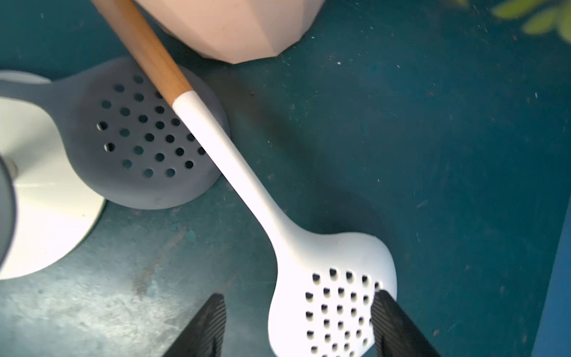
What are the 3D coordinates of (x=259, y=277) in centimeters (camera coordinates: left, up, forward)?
(2.0, -7.5, 20.0)

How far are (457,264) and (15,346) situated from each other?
0.355 meters

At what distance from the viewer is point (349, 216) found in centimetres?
20.9

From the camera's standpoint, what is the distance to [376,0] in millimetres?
218

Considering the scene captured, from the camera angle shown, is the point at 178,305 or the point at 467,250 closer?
the point at 178,305

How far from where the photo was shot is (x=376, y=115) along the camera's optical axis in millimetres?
214

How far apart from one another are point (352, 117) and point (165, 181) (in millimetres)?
158

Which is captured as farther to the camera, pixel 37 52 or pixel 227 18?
pixel 37 52

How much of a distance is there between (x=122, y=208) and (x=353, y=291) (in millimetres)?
182

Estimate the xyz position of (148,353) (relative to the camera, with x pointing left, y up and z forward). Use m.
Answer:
(0.104, -0.124, 0.191)

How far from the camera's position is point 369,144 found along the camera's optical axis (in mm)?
213

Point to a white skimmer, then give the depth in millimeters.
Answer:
[240,178], 138 millimeters

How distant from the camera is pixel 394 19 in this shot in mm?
219

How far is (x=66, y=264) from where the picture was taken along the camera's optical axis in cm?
18.7

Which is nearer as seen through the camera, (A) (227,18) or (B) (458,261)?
(A) (227,18)

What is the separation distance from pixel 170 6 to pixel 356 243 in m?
0.168

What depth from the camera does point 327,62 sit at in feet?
0.694

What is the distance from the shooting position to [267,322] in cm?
20.0
